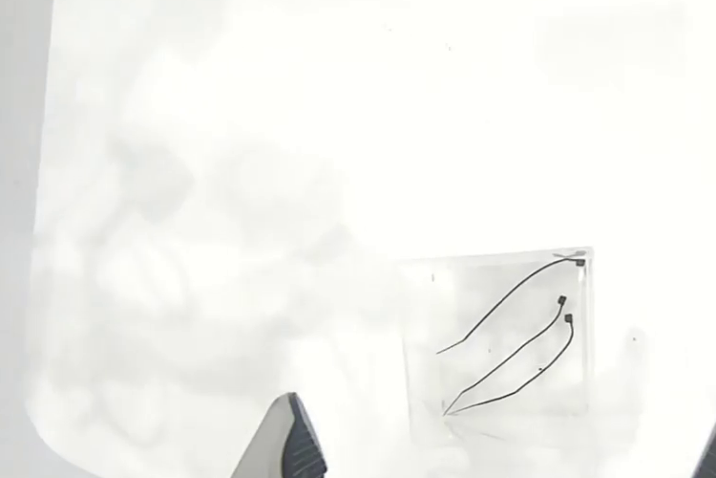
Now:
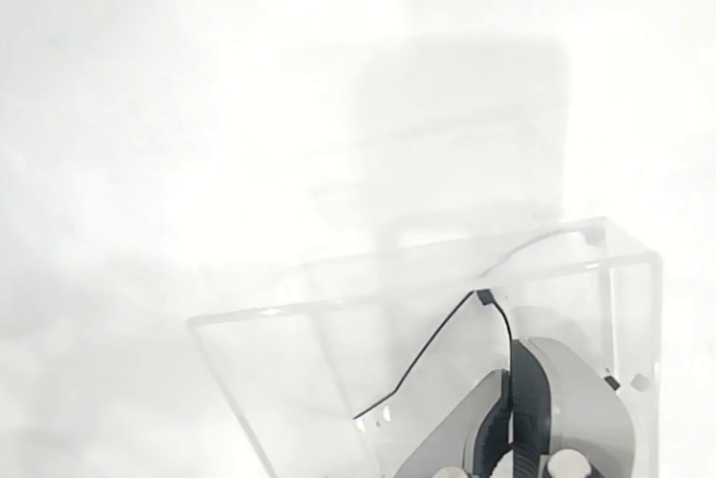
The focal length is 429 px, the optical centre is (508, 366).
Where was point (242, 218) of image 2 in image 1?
[457, 225]
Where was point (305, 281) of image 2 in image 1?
[475, 262]
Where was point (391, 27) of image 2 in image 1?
[558, 159]
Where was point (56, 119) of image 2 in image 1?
[392, 168]
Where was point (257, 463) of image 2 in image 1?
[401, 370]
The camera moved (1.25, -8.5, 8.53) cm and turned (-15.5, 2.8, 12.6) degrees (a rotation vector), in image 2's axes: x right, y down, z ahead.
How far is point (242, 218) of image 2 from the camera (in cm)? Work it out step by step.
Same point in image 1: (457, 225)
Lens distortion: small
Corrected for the turn = (457, 225) rotated by (15.5, -2.8, -12.6) degrees = (379, 99)
Parallax in x = 379 - 242 = 137 px
Pixels from centre = 379 - 508 = -129 px
Depth = (focal length * move right - pixels from centre * move ahead) / parallax = (429 * 1.25 - (-129) * 8.53) / 137 = (536.25 - (-1100.37)) / 137 = 1636.62 / 137 = 11.9 cm
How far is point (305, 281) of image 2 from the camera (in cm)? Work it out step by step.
Same point in image 1: (475, 262)
Lens distortion: small
Corrected for the turn = (475, 262) rotated by (15.5, -2.8, -12.6) degrees = (411, 141)
Parallax in y = 141 - 281 = -140 px
Pixels from centre = 141 - 366 = -225 px
Depth = (focal length * move down - pixels from centre * move ahead) / parallax = (429 * (-8.5) - (-225) * 8.53) / (-140) = (-3646.5 - (-1919.25)) / (-140) = -1727.25 / (-140) = 12.3 cm
